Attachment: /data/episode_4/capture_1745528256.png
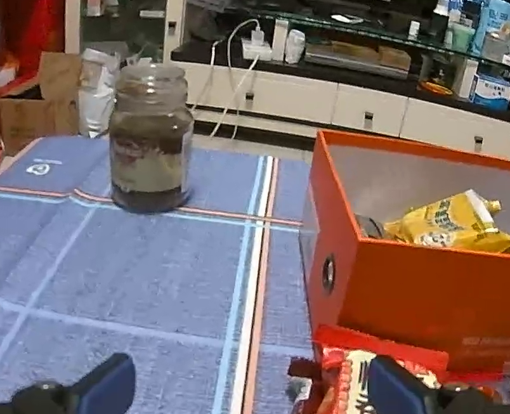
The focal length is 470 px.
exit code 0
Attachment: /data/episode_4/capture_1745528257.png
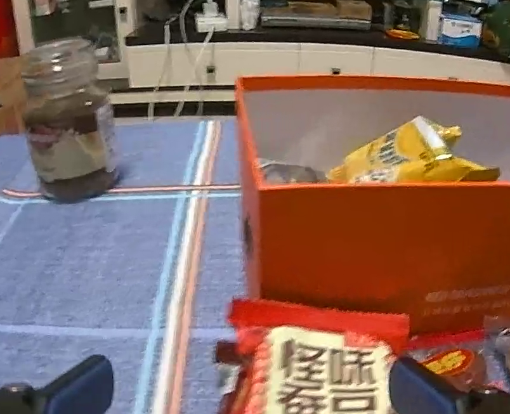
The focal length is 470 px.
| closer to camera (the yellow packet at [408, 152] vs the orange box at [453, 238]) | orange box |
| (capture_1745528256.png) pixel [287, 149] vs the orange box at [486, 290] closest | orange box at [486, 290] |
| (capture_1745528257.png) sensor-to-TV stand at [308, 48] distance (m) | 1.47 |
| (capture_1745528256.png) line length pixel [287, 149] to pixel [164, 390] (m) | 1.42 |
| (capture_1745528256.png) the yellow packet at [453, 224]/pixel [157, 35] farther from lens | pixel [157, 35] |
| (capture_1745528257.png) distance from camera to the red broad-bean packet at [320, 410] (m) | 0.17 |
